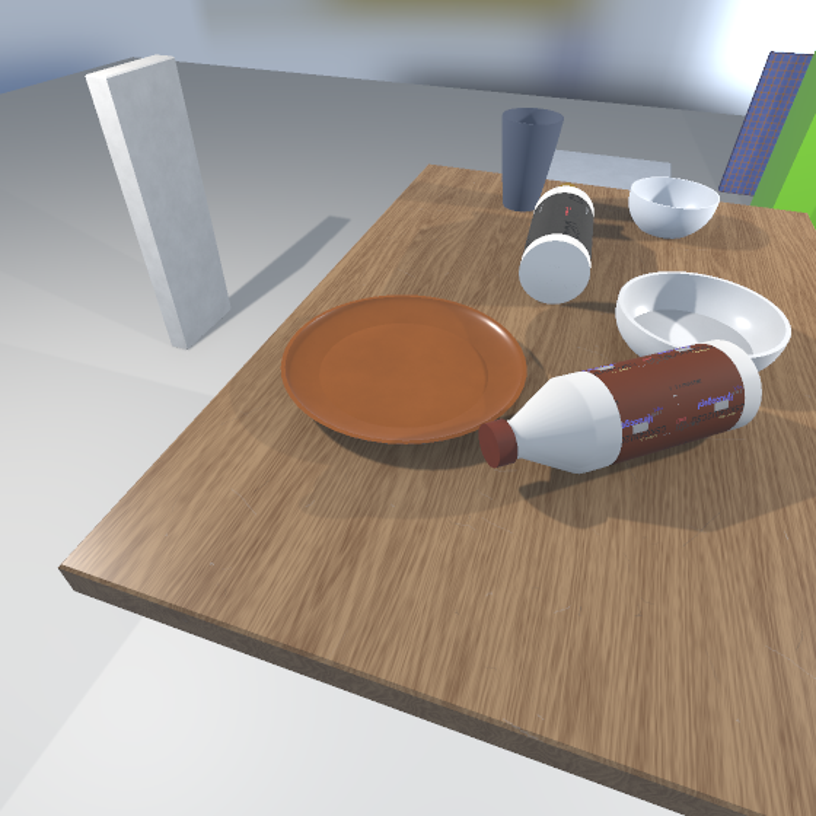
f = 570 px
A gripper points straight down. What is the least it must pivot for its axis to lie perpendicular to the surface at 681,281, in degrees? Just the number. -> 83
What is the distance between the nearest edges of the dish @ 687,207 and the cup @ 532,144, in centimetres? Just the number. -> 10
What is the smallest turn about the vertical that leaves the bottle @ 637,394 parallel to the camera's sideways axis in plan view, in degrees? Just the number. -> 20
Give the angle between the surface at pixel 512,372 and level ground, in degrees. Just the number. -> 29
